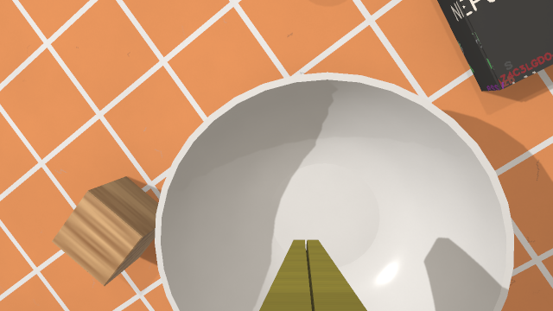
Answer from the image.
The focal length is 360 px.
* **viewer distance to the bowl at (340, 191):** 8 inches
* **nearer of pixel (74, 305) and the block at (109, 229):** The block at (109, 229)
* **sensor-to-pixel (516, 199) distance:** 8 inches
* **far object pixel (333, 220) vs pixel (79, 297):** Pixel (79, 297)
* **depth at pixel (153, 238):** 9 inches
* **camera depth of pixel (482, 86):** 8 inches
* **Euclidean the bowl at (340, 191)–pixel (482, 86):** 4 inches
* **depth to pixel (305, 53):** 8 inches
